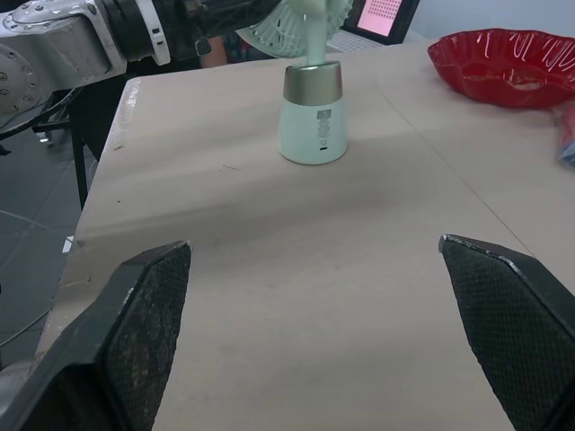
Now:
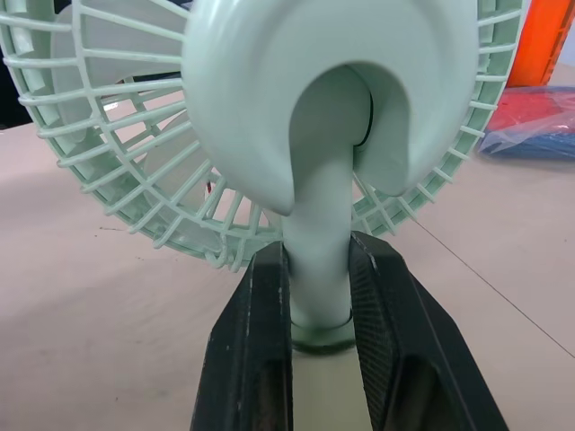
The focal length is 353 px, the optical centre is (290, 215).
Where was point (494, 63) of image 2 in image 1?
out of view
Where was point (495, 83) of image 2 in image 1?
out of view
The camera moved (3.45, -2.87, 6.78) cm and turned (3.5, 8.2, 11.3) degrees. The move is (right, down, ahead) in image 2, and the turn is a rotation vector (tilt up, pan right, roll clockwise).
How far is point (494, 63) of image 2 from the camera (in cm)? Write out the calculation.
Same point in image 1: out of view, so can't triangulate
Depth ≈ 9.9 cm
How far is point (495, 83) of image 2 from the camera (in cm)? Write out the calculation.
Same point in image 1: out of view, so can't triangulate
Depth ≈ 10.1 cm
